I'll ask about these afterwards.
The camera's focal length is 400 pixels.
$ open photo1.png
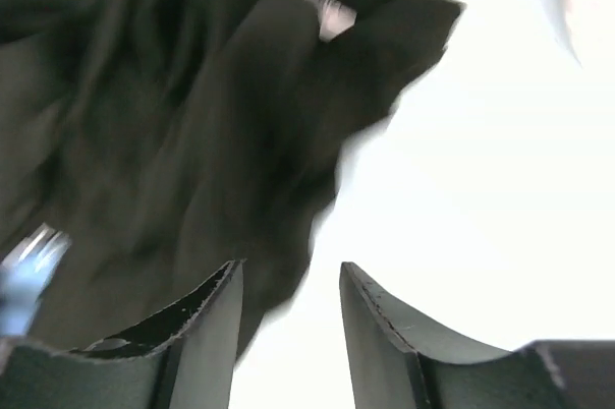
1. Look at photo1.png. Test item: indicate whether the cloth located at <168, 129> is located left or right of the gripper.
left
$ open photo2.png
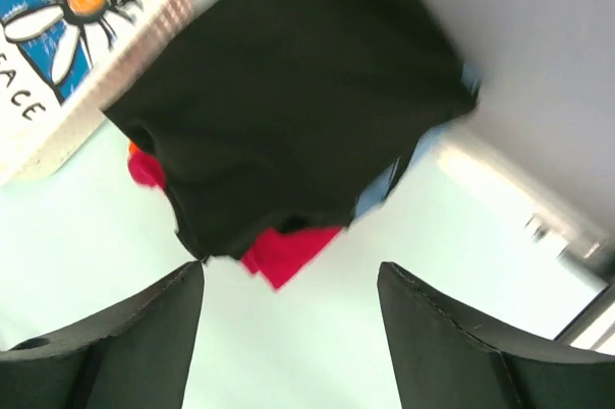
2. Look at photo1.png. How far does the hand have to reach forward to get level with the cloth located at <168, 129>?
3 inches
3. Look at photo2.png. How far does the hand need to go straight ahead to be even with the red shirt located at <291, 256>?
5 inches
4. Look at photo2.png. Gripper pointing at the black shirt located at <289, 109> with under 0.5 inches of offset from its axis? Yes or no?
no
